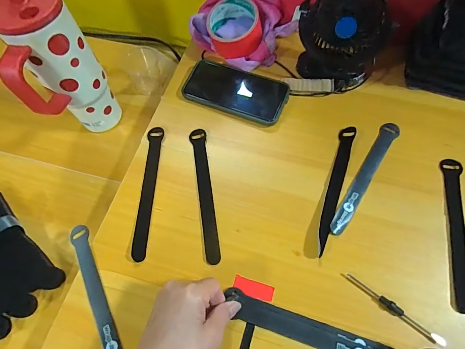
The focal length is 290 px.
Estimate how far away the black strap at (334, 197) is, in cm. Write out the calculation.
Edge pixels: (352, 126), (318, 257)
Physical size: about 18.2 cm
Size in pixels = sqrt((352 - 318)^2 + (257 - 126)^2) = 135 px
Depth = focal length * physical size / size in pixels = 290 * 18.2 / 135 = 39.1 cm
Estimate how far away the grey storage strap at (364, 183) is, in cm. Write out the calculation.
Edge pixels: (393, 124), (335, 235)
Physical size: about 17.5 cm
Size in pixels = sqrt((393 - 335)^2 + (235 - 124)^2) = 125 px
Depth = focal length * physical size / size in pixels = 290 * 17.5 / 125 = 40.6 cm
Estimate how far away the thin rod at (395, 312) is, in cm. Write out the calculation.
Edge pixels: (343, 274), (446, 345)
Physical size: about 14.3 cm
Size in pixels = sqrt((446 - 343)^2 + (345 - 274)^2) = 125 px
Depth = focal length * physical size / size in pixels = 290 * 14.3 / 125 = 33.2 cm
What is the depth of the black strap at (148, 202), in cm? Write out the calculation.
Edge pixels: (157, 126), (138, 262)
Physical size: about 19.2 cm
Size in pixels = sqrt((157 - 138)^2 + (262 - 126)^2) = 137 px
Depth = focal length * physical size / size in pixels = 290 * 19.2 / 137 = 40.6 cm
